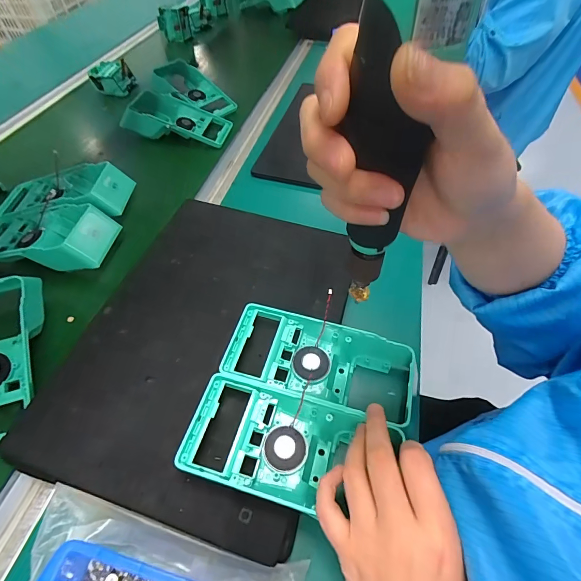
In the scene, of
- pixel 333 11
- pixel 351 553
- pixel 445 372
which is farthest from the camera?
pixel 333 11

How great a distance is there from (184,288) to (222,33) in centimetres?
94.6

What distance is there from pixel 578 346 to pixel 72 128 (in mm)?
893

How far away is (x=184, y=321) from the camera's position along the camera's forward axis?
371 mm

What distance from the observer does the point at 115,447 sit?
296mm

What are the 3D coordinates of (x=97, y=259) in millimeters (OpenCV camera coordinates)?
(-236, -38, 430)

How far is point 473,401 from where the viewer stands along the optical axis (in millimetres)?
494

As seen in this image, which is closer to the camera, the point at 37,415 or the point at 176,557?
the point at 176,557

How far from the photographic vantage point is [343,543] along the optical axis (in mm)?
235

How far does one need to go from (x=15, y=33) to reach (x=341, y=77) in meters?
2.27

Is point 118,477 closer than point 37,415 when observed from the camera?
Yes

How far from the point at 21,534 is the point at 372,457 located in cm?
28.7

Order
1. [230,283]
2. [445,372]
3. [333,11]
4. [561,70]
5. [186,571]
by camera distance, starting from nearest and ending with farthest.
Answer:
[186,571] < [230,283] < [445,372] < [561,70] < [333,11]

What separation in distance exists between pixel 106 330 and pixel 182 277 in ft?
0.31

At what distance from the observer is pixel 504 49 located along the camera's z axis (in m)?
0.73

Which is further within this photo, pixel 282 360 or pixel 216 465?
pixel 282 360

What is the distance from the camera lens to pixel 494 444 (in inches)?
9.45

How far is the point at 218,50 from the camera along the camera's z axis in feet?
3.32

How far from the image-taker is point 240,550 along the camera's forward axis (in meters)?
0.26

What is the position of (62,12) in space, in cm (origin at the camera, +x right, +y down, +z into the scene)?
(-107.2, -131.0, 164.4)

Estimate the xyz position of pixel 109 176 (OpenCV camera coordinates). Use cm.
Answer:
(-25.1, -15.8, 48.7)

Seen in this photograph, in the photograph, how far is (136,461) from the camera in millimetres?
289

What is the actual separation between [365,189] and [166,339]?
0.27 metres
